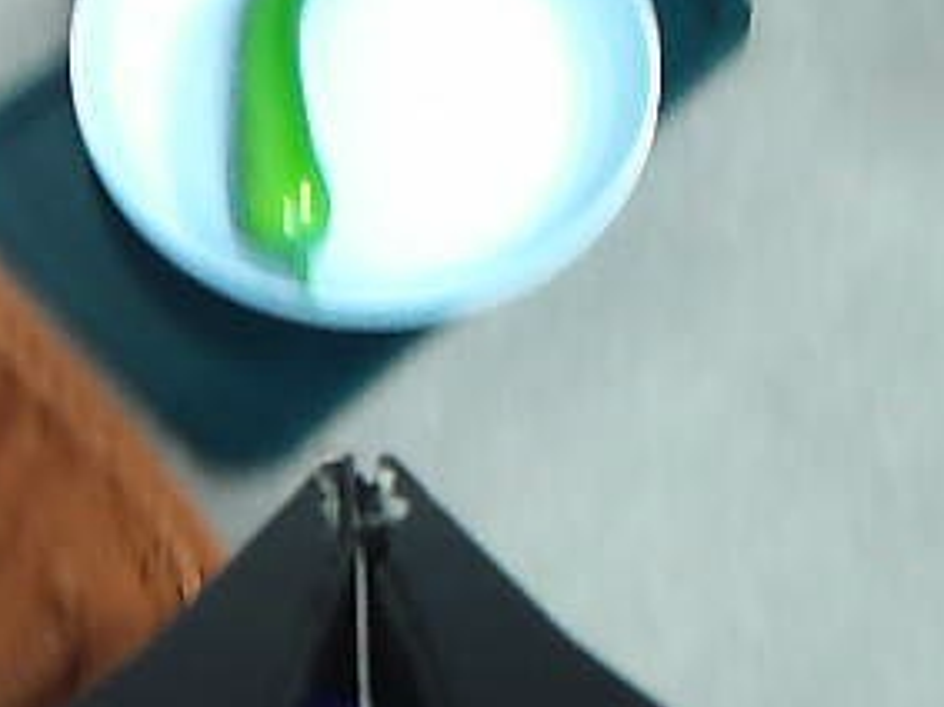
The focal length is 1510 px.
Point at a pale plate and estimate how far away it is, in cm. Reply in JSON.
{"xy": [482, 65], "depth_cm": 55.1}
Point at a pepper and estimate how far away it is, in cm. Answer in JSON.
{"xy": [281, 191], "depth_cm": 49.6}
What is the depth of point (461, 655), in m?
0.094
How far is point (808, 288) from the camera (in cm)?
51.4
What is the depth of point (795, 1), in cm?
57.5
